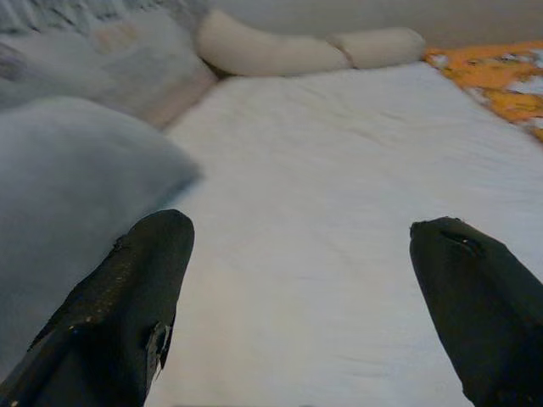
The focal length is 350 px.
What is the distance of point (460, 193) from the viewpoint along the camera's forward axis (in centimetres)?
50.9

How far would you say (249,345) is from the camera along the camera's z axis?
33.0 centimetres

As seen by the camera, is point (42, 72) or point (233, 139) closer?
point (42, 72)

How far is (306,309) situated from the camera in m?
0.358

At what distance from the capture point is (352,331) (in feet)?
1.099

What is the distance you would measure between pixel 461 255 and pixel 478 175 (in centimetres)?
55.1

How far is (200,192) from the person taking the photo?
1.851 ft

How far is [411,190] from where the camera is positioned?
1.727 ft

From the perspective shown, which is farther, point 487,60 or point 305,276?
point 487,60

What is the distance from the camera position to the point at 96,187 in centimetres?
38.8

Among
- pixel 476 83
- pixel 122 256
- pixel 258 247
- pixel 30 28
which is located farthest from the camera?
pixel 476 83

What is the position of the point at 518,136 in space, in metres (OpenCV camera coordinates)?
(0.455, -0.130, 0.640)

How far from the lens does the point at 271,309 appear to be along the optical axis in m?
0.360

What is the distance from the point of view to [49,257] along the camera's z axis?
0.324 meters

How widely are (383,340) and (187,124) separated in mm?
690

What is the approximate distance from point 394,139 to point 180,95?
0.580 m

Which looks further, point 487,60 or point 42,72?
point 487,60

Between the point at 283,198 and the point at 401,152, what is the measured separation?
25.6cm

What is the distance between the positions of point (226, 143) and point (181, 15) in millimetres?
551

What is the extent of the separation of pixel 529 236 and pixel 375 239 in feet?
0.605

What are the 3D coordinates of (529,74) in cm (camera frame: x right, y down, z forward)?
(66.0, -34.1, 89.2)

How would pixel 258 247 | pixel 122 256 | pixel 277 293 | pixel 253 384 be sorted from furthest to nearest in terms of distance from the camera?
pixel 258 247 > pixel 277 293 > pixel 253 384 > pixel 122 256

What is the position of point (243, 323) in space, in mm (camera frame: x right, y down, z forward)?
(-31, 119, 349)
